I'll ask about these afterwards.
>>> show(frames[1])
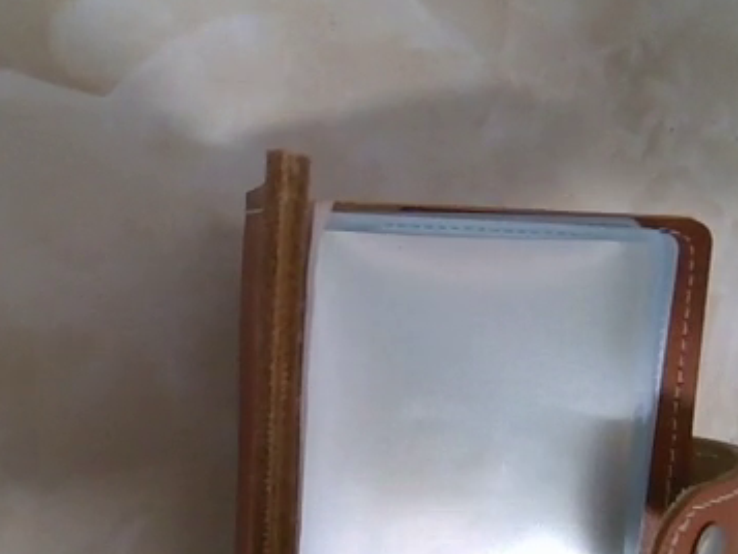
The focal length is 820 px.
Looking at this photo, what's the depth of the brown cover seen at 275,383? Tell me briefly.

Looks like 6.7 centimeters.

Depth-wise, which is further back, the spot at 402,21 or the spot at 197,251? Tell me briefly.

The spot at 402,21, I'd say.

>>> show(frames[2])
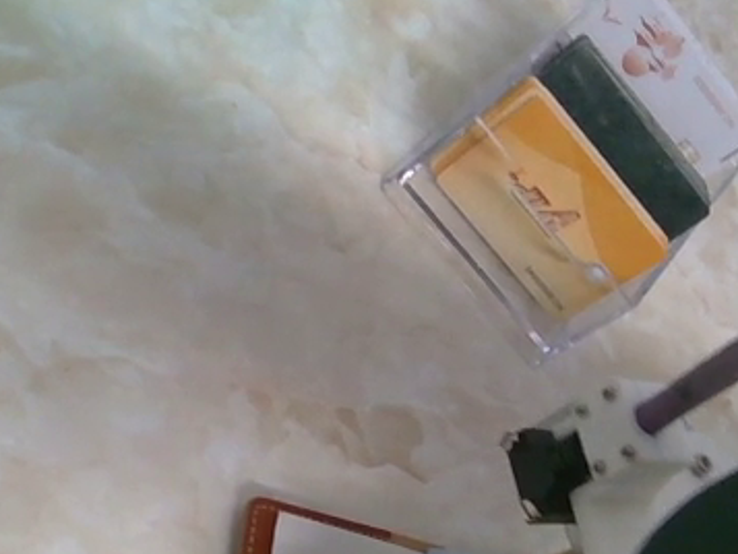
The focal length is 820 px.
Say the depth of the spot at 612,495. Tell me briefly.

Its depth is about 19.8 centimeters.

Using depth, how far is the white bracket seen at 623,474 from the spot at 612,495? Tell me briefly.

Around 0.6 centimeters.

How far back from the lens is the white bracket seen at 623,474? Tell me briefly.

Somewhere near 20.1 centimeters.

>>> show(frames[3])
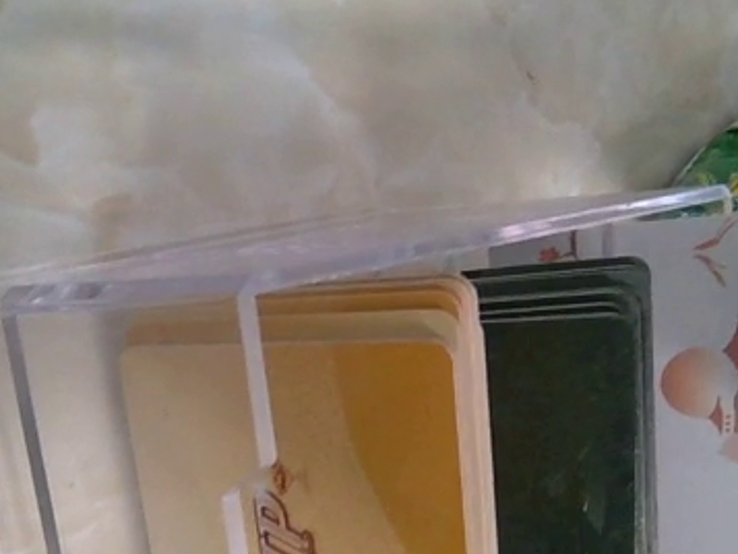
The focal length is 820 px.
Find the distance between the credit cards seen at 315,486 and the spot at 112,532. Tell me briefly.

Just about 4.0 centimeters.

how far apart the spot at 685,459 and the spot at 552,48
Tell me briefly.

12.3 centimeters or so.

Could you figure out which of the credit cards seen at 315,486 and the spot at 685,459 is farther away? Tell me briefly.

That would be the spot at 685,459.

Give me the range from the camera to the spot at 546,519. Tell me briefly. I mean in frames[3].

Estimated at 12.7 centimeters.

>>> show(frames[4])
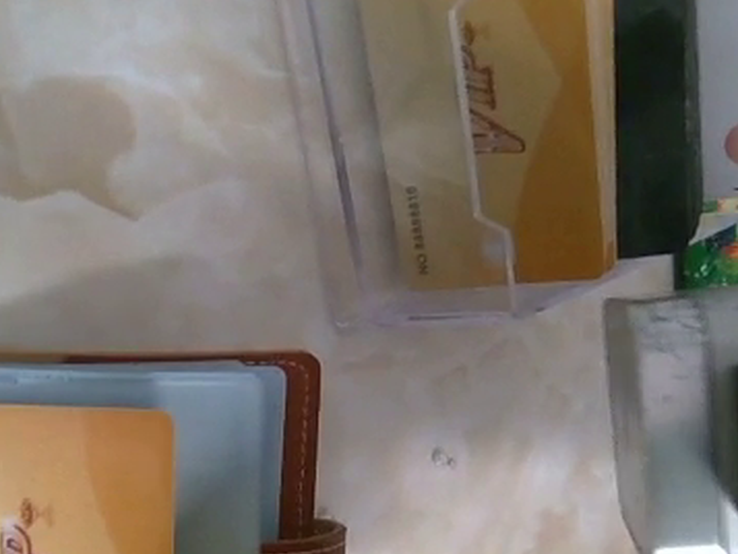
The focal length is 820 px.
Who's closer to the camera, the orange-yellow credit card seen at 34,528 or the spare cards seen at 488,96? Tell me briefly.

It looks like the orange-yellow credit card is nearer.

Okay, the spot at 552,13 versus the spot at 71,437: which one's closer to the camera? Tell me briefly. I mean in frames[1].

That's the spot at 71,437.

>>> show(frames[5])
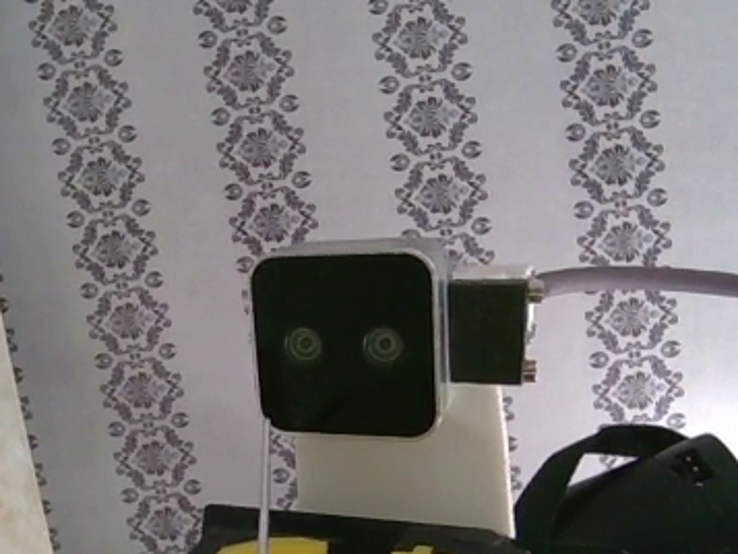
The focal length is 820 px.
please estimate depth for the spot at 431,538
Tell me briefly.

The depth is 16.1 centimeters.

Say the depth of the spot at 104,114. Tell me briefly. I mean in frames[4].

I'd estimate 17.3 centimeters.

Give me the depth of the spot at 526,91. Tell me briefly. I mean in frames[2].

Maybe 34.4 centimeters.

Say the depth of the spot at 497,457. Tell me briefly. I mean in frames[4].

Roughly 29.3 centimeters.

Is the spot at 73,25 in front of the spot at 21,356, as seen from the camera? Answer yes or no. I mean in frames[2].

No

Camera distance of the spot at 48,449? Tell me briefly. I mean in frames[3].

It's about 12.3 centimeters away.

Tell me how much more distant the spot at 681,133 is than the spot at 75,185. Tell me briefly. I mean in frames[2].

Around 11.5 centimeters, I think.

